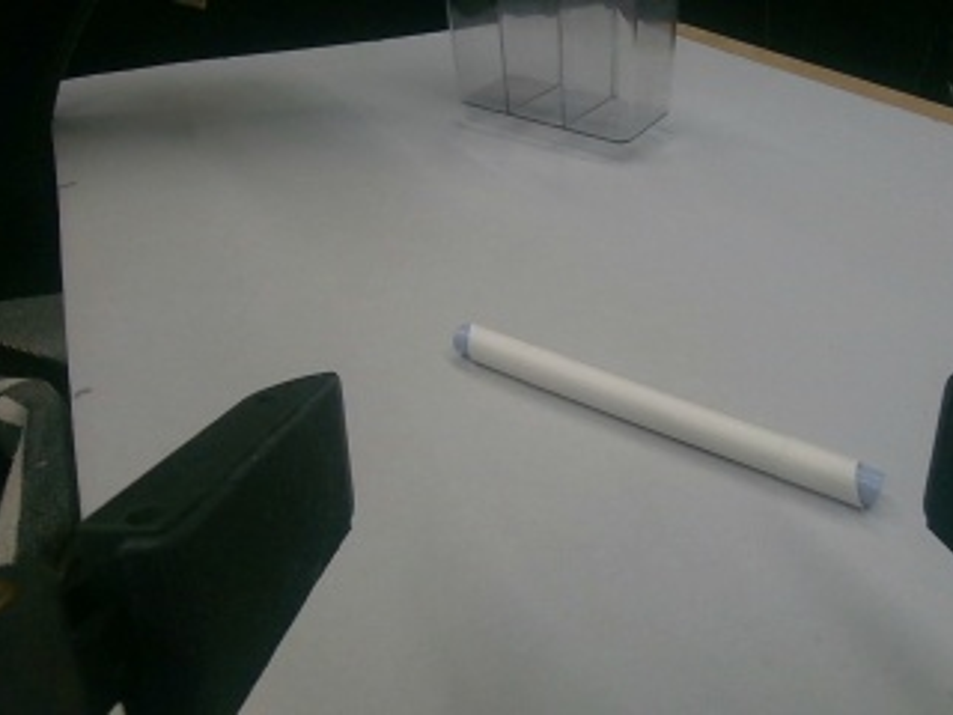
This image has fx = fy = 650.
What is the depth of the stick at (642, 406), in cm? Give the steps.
Real size ≈ 14.5 cm
Edge pixels: (453, 336), (881, 494)
Size in pixels = √((881 - 453)² + (494 - 336)²) = 456 px
Distance = focal length × real size / size in pixels = 650 × 14.5 / 456 = 20.7 cm
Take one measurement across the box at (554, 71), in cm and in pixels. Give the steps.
Real size ≈ 14.2 cm
Edge pixels: (457, 71), (671, 71)
Size in pixels = 671 - 457 = 214 px
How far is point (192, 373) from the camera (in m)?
0.23
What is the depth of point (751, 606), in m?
0.16
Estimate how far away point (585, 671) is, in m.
0.15
